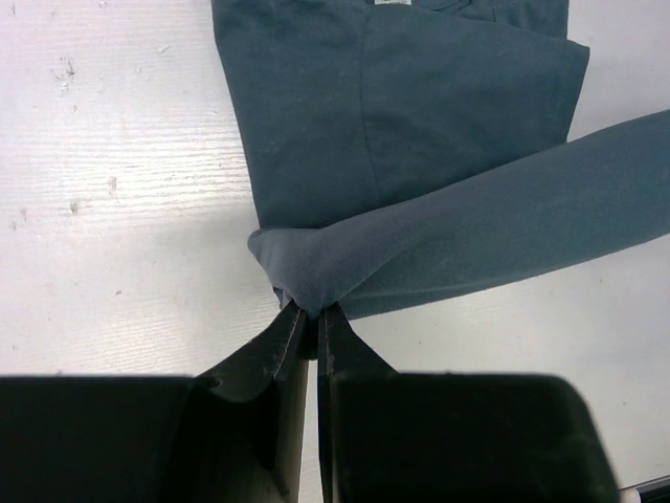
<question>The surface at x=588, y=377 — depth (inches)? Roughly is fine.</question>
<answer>15 inches.</answer>
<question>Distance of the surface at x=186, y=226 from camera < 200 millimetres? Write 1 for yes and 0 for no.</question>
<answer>0</answer>
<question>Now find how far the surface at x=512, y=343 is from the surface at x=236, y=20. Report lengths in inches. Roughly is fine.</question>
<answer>13 inches.</answer>
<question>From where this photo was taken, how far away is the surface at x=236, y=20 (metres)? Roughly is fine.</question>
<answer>0.27 metres.</answer>
